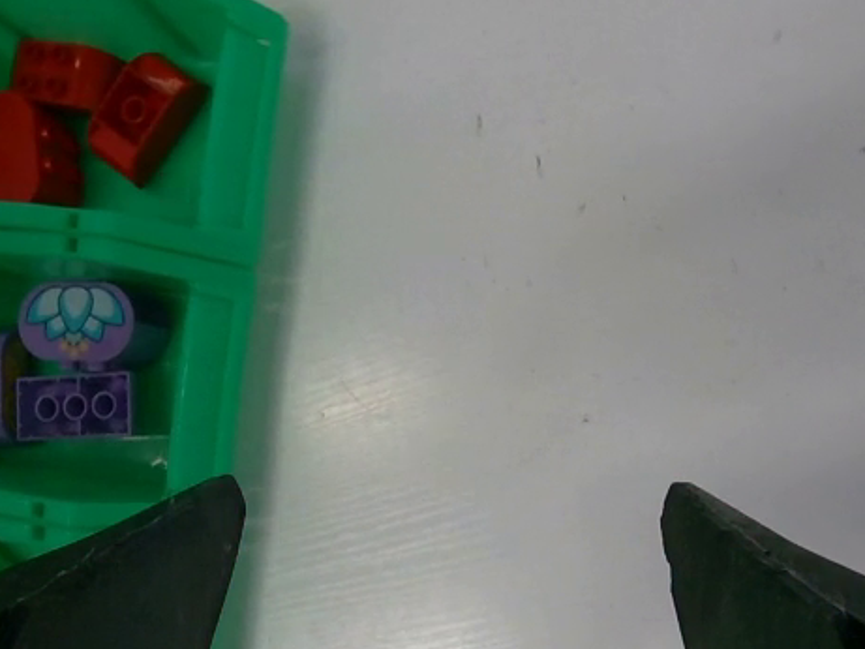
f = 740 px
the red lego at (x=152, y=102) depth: 14 inches.
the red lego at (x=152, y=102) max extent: 2 inches.
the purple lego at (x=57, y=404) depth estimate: 14 inches.
